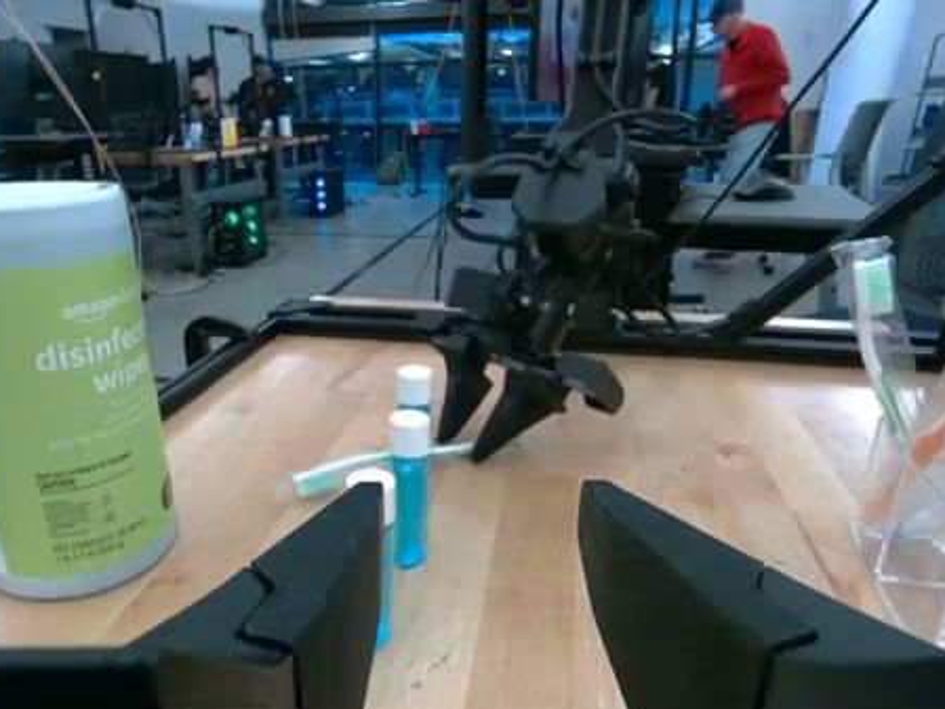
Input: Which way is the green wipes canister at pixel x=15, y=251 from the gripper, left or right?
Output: left
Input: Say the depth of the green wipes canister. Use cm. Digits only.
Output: 31.1
